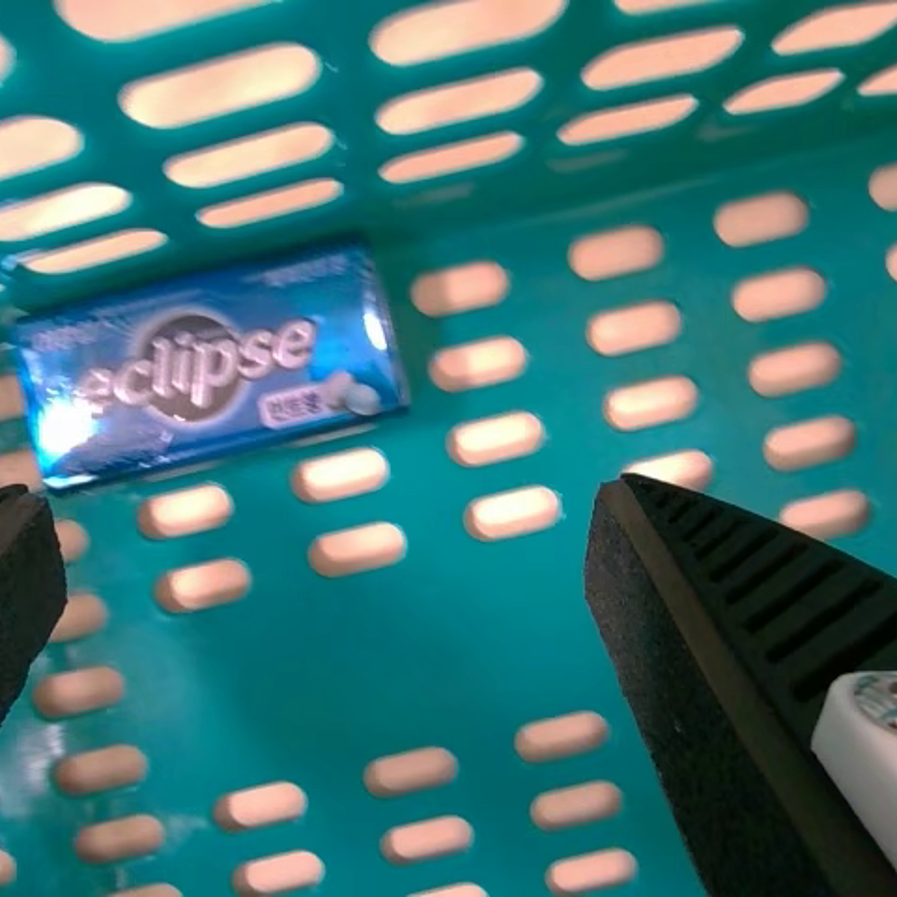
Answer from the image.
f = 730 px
In a vertically flipped version of this photo, is the basket @ (664,225) on the right or left?
A) left
B) right
B)

For the quickest grab of the small blue rectangular box @ (191,369), should the gripper parked at the right or left edge of the picture be used?
A) left
B) right
A)

